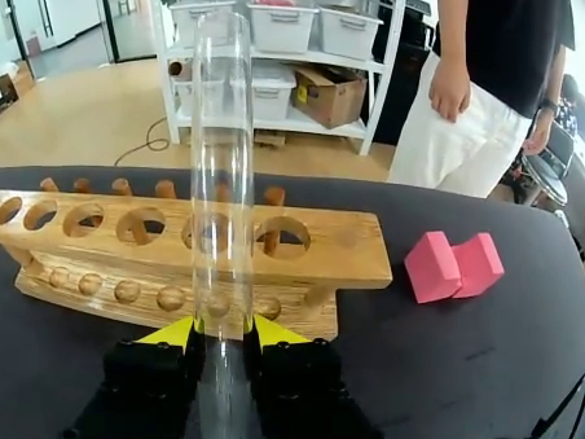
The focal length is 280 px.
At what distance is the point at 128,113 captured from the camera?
1.687 meters

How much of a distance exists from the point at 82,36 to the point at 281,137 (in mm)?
3969

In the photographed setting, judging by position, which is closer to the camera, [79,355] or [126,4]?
[79,355]

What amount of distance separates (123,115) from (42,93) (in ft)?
5.665

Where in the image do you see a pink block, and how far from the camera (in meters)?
(454, 268), 0.175 meters

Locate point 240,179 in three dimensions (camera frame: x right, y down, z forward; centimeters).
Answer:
(-1.7, -1.3, 8.7)

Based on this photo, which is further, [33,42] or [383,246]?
[33,42]

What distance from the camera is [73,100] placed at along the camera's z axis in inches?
70.94

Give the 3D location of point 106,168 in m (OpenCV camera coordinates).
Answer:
(-0.182, -0.052, 0.224)

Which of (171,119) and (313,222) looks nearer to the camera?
(313,222)

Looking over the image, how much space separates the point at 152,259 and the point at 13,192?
113 millimetres

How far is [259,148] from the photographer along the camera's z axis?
1521 millimetres

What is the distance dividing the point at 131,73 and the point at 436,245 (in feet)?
10.055

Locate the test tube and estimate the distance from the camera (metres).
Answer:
[224, 176], 0.085 metres

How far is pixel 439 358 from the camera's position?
0.167 meters

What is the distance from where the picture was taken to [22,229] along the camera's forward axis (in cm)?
8.5

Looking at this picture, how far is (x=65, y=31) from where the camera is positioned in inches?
88.60

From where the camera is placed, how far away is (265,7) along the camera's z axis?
86.6 cm

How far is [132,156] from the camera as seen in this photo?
1.394 metres
